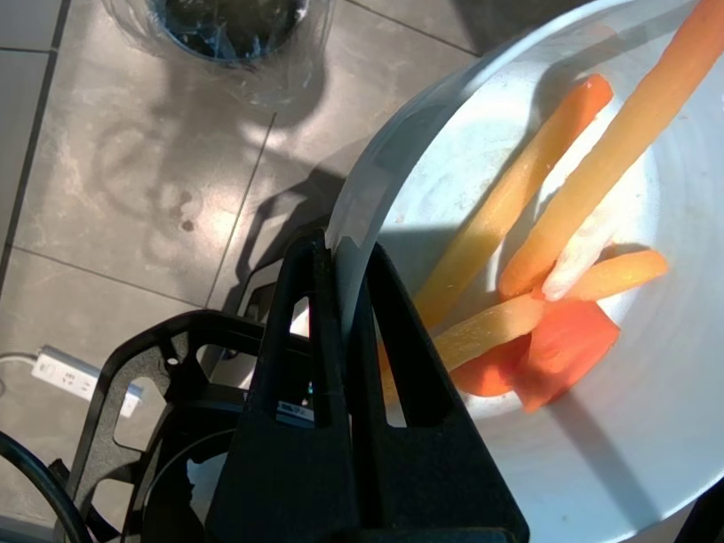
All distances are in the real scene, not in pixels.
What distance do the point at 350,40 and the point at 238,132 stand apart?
0.785 feet

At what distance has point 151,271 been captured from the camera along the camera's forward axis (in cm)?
103.3

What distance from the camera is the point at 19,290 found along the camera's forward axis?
998 millimetres

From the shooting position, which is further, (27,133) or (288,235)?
(288,235)

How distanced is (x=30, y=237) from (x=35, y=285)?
93 millimetres

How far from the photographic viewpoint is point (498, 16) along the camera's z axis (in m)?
1.00

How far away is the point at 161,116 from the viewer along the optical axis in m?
0.94

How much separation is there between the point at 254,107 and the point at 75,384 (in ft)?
2.04

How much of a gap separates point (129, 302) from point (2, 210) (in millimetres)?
297

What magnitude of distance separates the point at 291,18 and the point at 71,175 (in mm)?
509

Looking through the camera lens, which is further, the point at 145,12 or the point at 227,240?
the point at 227,240

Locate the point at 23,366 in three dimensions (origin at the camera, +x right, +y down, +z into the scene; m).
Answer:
(-0.659, 0.185, 1.045)

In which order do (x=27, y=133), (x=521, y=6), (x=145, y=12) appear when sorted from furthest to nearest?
(x=521, y=6) > (x=27, y=133) > (x=145, y=12)

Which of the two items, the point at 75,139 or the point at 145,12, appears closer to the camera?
the point at 145,12

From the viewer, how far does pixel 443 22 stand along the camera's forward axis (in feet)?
3.23

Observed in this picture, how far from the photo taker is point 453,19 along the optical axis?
985 millimetres

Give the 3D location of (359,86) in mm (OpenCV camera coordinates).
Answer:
(-10, -313, 992)

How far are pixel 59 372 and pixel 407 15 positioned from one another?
2.932ft

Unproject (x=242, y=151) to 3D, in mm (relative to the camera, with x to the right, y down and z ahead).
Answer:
(-212, -209, 991)

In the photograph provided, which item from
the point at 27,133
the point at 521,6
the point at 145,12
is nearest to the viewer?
the point at 145,12

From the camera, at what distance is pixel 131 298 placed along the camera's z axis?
1043 mm

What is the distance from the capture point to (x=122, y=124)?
93.5 centimetres

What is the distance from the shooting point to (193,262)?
1.04 m
